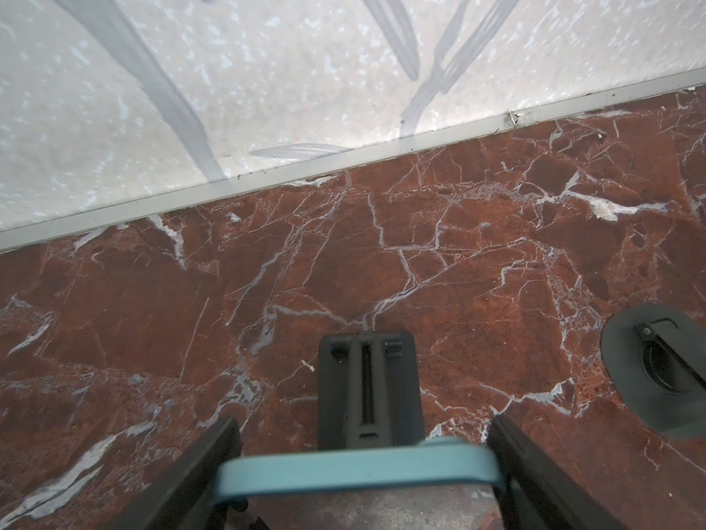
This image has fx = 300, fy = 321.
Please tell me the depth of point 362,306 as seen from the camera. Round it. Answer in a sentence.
Point 362,306 sits 0.23 m from the camera.
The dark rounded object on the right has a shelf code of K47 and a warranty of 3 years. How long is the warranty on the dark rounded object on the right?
3 years
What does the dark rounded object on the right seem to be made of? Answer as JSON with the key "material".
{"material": "plastic"}
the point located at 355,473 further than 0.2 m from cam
No.
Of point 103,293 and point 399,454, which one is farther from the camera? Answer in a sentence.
Of point 399,454 and point 103,293, the one with the larger depth is point 103,293.
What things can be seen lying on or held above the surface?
a dark slotted object, a dark rounded object, a pale blue bar
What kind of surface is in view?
a reddish-brown marble-look surface with white veins
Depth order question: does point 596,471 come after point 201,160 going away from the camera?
No.
